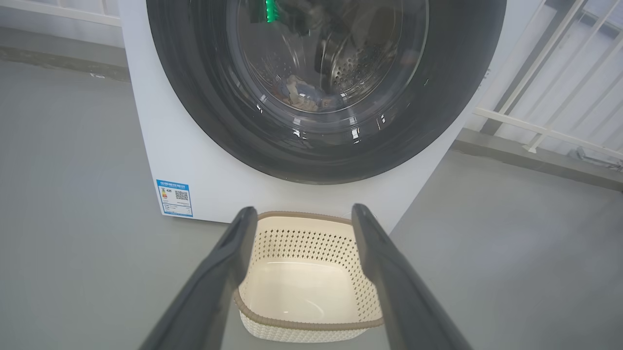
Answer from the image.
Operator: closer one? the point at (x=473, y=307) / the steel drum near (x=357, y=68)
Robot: The steel drum near (x=357, y=68).
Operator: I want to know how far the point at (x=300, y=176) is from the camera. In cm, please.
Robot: About 43.0 cm.
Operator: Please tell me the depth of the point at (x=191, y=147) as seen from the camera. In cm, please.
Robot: About 42.6 cm.
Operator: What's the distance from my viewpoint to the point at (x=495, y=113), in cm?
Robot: About 127.6 cm.
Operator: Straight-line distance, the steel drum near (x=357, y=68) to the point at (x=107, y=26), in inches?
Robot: About 44.0 in.
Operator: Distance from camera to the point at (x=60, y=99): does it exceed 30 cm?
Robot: Yes.
